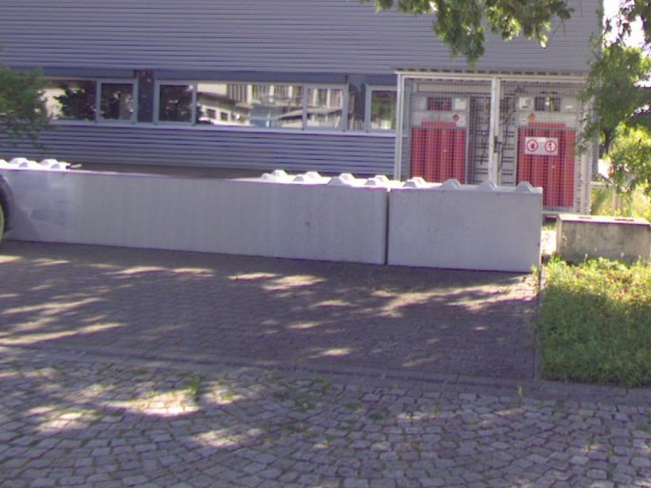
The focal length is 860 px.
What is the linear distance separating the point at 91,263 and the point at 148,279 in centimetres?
104

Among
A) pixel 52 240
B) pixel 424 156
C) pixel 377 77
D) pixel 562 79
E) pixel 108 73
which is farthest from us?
pixel 108 73

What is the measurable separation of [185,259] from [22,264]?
1.53 metres

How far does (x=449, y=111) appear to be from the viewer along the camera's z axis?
13248 millimetres

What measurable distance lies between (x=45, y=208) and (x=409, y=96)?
19.2ft

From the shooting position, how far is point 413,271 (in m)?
8.65

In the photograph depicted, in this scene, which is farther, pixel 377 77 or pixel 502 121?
pixel 377 77

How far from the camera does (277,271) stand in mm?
8545

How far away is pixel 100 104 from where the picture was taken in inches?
1058

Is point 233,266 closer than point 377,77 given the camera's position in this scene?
Yes

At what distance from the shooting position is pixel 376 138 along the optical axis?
2017 cm

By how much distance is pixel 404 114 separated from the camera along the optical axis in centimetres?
1355

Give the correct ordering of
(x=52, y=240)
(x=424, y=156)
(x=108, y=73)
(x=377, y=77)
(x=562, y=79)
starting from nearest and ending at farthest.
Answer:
1. (x=52, y=240)
2. (x=562, y=79)
3. (x=424, y=156)
4. (x=377, y=77)
5. (x=108, y=73)

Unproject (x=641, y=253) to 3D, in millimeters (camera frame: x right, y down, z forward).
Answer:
(3404, 111, 8973)

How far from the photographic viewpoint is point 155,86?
70.6 ft

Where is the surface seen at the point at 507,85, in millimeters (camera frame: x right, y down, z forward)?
(3071, -2558, 14017)

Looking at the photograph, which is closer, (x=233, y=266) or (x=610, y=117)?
(x=610, y=117)

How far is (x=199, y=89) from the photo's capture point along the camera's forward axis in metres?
26.0

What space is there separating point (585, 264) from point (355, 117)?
40.3 ft

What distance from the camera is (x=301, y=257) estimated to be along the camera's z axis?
9.32 metres

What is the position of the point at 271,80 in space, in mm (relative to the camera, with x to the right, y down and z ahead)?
(-1275, -3818, 20767)

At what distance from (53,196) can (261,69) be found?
11.3 meters

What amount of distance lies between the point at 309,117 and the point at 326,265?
12.4 metres
